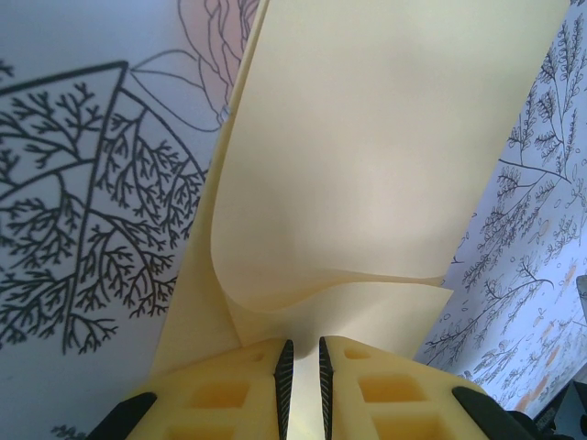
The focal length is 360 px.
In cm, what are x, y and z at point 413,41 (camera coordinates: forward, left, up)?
(8.2, -2.7, 4.1)

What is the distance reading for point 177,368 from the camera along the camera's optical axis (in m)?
0.075

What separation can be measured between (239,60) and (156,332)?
0.053 m

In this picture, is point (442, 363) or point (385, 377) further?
point (442, 363)

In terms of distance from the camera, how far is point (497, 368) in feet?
0.714

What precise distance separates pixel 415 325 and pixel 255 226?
8.6 cm

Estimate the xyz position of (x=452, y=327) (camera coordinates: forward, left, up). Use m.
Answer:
(0.153, -0.067, -0.046)

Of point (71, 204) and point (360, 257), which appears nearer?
point (71, 204)

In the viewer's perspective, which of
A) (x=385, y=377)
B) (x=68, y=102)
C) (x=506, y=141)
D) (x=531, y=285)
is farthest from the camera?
(x=531, y=285)

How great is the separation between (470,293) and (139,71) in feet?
0.490

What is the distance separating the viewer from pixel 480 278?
0.152 meters

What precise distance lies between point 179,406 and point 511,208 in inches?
5.63

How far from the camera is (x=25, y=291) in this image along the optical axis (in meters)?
0.053

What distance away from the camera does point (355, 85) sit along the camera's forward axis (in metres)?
0.077

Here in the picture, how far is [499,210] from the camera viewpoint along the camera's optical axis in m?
0.140

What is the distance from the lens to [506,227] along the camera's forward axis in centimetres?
15.0

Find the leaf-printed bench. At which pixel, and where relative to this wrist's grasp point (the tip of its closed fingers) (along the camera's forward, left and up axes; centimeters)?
(83, 183), offset (-4.1, 3.4, 4.0)

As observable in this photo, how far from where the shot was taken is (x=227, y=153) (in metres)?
0.065
